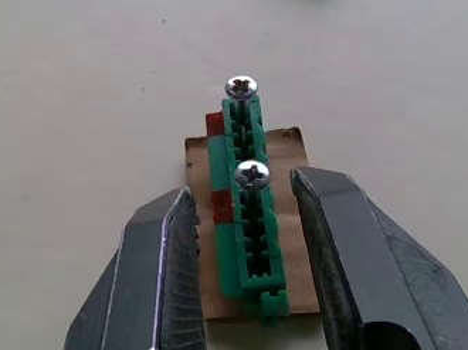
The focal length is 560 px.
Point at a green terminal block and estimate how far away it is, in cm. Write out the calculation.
Pixel: (250, 257)
Edge pixels: (228, 82), (257, 317)
Size in the image = sqrt((257 - 228)**2 + (317 - 82)**2) = 237 px
Real size ~ 4.7 cm
Distance = focal length * real size / size in the image = 560 * 4.7 / 237 = 11.1 cm
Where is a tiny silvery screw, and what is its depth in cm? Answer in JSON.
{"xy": [253, 176], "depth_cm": 10.5}
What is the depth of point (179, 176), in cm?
13.0
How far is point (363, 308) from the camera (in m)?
0.06
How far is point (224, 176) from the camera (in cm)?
11.4
